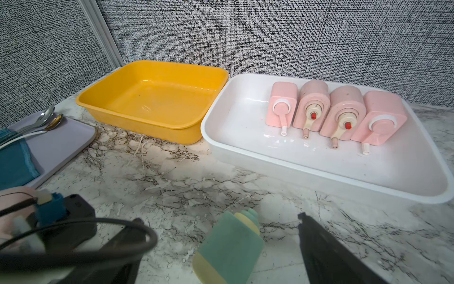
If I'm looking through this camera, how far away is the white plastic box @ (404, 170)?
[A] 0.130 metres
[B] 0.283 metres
B
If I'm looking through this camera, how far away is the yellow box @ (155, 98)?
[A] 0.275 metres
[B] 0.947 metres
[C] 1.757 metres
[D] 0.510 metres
D
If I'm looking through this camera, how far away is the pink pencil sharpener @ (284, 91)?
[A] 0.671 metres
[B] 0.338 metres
B
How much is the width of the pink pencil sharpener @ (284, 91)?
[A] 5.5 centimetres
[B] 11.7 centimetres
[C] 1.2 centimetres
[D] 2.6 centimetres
A
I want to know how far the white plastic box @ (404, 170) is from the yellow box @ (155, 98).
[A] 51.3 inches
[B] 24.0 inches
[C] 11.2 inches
B
